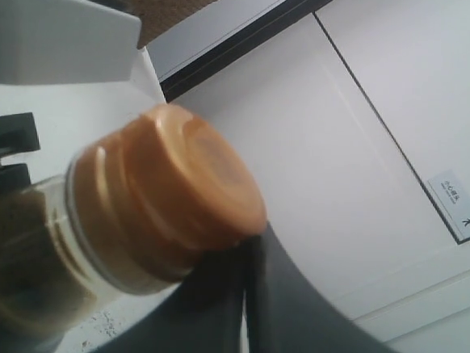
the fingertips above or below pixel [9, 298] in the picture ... above
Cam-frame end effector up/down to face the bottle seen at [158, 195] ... up
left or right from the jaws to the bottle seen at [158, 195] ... left
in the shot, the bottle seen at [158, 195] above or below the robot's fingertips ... above
